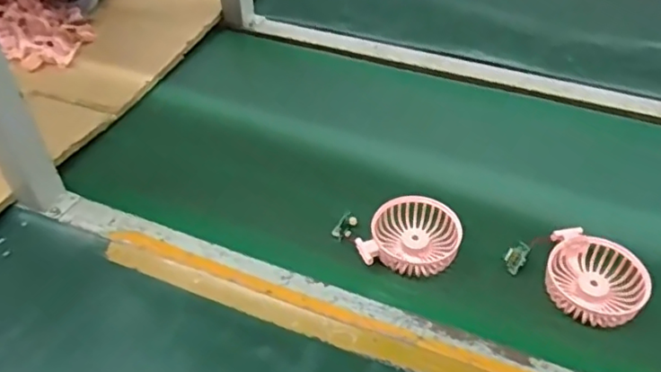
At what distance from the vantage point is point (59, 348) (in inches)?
21.44

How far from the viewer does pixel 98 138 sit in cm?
75.2

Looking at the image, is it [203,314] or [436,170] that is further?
[436,170]

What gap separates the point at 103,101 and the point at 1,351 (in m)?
0.367

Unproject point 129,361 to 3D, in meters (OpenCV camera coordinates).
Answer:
(-0.183, 0.160, 0.534)

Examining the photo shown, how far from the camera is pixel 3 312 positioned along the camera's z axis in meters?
0.563

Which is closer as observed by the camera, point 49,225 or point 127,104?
point 49,225

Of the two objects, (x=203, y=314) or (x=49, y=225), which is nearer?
(x=203, y=314)

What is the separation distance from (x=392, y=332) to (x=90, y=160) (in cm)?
43.9

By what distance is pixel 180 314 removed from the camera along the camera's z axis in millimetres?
572

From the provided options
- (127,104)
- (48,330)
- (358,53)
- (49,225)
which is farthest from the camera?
(358,53)

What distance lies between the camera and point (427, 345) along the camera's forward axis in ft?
1.732

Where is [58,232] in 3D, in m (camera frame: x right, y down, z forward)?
(-0.296, 0.050, 0.639)

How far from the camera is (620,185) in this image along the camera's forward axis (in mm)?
748

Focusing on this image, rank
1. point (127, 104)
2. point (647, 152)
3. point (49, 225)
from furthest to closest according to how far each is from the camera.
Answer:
point (127, 104) > point (647, 152) > point (49, 225)

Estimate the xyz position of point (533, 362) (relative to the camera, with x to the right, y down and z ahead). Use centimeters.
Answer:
(18.1, 15.7, 52.1)

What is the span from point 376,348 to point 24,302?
13.61 inches

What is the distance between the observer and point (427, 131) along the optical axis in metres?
0.866

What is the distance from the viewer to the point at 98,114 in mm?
770

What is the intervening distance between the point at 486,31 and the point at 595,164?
26.0 cm

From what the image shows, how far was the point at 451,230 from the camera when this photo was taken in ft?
2.017

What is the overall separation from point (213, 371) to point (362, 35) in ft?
2.007

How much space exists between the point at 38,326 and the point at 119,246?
4.35 inches
